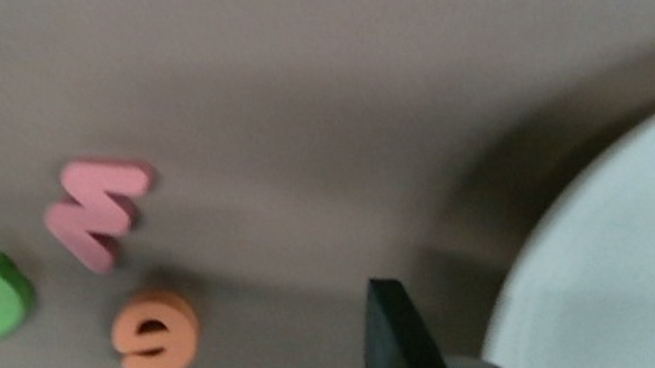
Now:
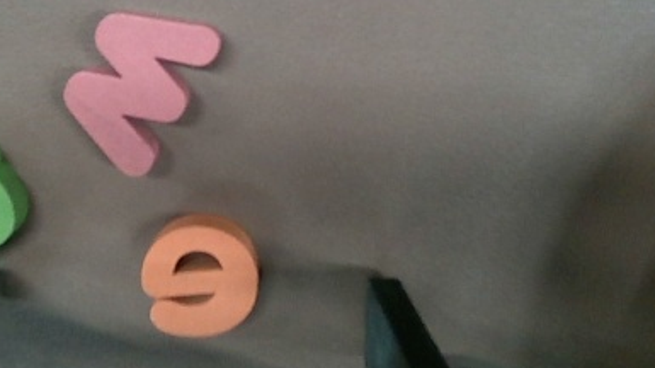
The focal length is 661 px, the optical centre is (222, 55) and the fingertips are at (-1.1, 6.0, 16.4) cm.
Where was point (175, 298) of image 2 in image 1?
[138, 353]
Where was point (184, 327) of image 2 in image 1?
out of view
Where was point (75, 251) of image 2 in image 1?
[66, 326]
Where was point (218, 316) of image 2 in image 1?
[170, 362]
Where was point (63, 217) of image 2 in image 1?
[54, 306]
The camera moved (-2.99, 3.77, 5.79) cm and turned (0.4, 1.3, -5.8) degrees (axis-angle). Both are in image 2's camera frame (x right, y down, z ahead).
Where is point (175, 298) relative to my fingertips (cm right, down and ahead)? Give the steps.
Same point in image 1: (138, 353)
Lens distortion: small
Without the rotation = (138, 353) rotated by (-0.4, -1.3, 5.8) degrees = (92, 349)
Disparity in x = 92 − 175 = -83 px
Pixels from centre = 92 − 222 = -130 px
Depth = (focal length × move right − pixels from centre × move ahead) / disparity = (661 × (-2.99) − (-130) × 5.79) / (-83) = (-1976.39 − (-752.7)) / (-83) = -1223.69 / (-83) = 14.7 cm
Right of the camera = (x − centre x) × depth / focal length = (175 − 222) × 14.7 / 661 = -1.0 cm
Down from the camera = (y − centre y) × depth / focal length = (298 − 55) × 14.7 / 661 = 5.4 cm
From the fingertips = (right, down, depth) − fingertips = (-1.0, 5.4, 14.7) − (-1.1, 6.0, 16.4) = (0.1, -0.6, -1.7) cm
Between the fingers? yes
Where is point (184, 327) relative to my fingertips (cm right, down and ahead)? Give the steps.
Same point in image 1: out of view, so can't triangulate
Estimated depth ≈ 14.6 cm
Right of the camera = (x − centre x) × depth / focal length = (184 − 222) × 14.6 / 661 = -0.8 cm
Down from the camera = (y − centre y) × depth / focal length = (327 − 55) × 14.6 / 661 = 6.0 cm
From the fingertips = (right, down, depth) − fingertips = (-0.8, 6.0, 14.6) − (-1.1, 6.0, 16.4) = (0.3, 0.0, -1.8) cm
Between the fingers? yes
